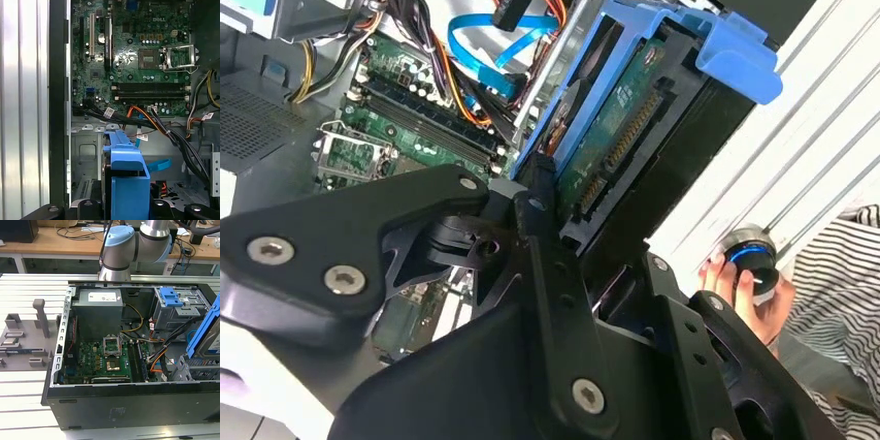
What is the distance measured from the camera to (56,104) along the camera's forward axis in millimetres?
258

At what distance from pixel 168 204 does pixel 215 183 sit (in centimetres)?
20.1

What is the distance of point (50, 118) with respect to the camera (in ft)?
0.841

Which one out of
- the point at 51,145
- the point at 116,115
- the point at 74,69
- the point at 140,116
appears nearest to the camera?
the point at 51,145

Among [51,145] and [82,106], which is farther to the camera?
[82,106]

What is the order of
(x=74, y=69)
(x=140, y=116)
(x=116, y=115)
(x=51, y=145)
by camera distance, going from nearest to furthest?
(x=51, y=145) < (x=116, y=115) < (x=140, y=116) < (x=74, y=69)

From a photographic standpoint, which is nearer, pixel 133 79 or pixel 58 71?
pixel 58 71

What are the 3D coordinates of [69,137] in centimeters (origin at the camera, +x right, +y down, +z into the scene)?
(-5.3, 3.5, 26.5)

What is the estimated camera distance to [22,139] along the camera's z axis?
1.410 feet

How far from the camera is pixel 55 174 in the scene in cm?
25.6

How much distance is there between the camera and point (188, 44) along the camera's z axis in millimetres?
401

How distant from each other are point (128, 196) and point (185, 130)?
35.1 centimetres

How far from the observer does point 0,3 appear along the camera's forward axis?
43.7 cm

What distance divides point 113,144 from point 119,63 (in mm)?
300

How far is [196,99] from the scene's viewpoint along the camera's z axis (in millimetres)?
420

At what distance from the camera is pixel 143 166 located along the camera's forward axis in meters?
0.113

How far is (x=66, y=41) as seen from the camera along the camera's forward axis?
0.265m

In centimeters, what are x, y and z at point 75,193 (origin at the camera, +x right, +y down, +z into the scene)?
(-6.0, 14.6, 35.0)

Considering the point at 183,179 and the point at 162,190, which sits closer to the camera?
the point at 162,190

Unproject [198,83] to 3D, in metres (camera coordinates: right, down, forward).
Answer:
(0.187, -0.056, 0.431)

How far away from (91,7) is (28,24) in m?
0.142

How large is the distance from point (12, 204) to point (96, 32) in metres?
0.408

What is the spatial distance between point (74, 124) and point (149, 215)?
1.082 ft
